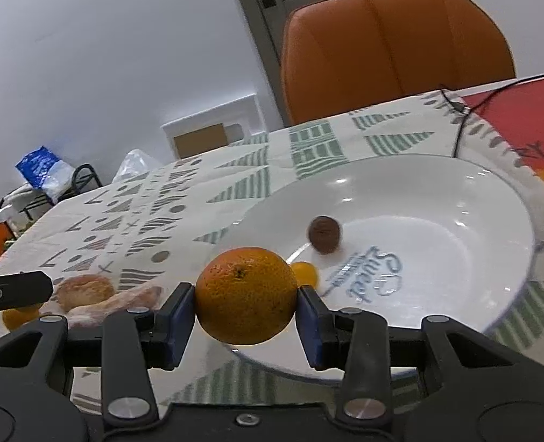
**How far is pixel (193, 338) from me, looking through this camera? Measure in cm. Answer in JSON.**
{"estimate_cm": 26.0}

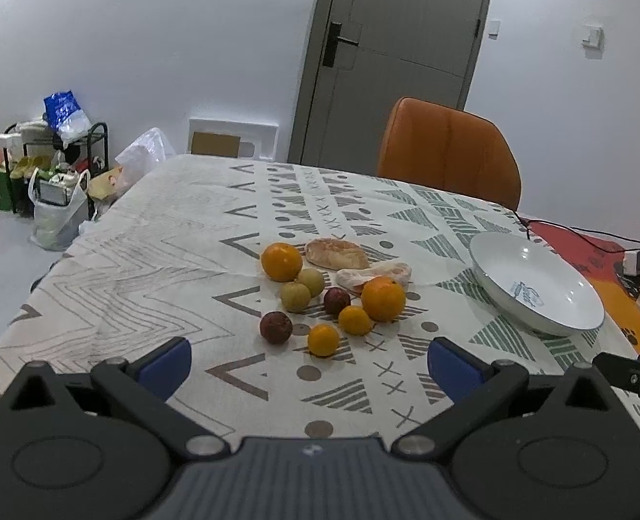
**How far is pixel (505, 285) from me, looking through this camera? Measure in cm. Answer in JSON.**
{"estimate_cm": 41.2}

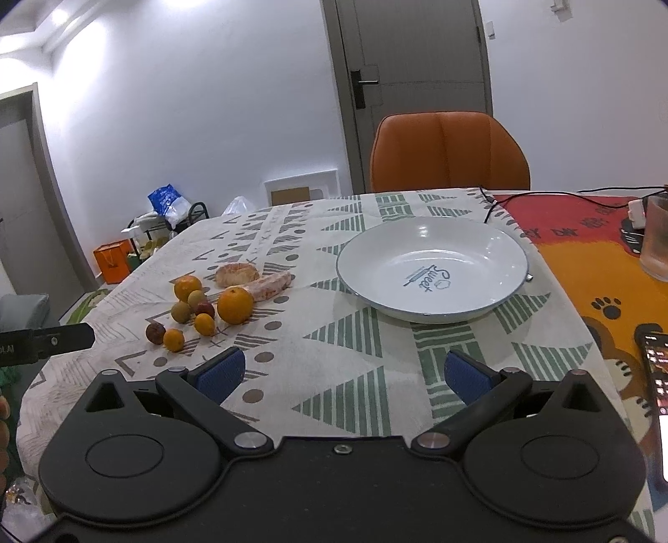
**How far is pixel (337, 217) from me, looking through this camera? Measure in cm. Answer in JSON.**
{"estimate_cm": 54.2}

